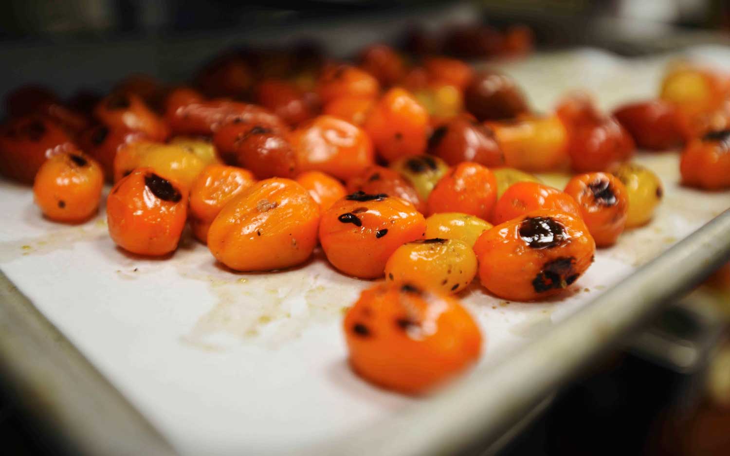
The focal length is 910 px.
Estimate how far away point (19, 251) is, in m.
0.258
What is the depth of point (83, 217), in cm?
28.2
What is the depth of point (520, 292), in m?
0.237
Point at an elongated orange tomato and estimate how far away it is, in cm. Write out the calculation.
Position in the image: (410, 337)
Edges: (344, 329), (480, 346)
Size in pixels = √((480 - 344)² + (346 - 329)²) = 137 px
Real size ≈ 3.0 cm
Depth = focal length · real size / size in pixels = 910 · 3.0 / 137 = 19.9 cm
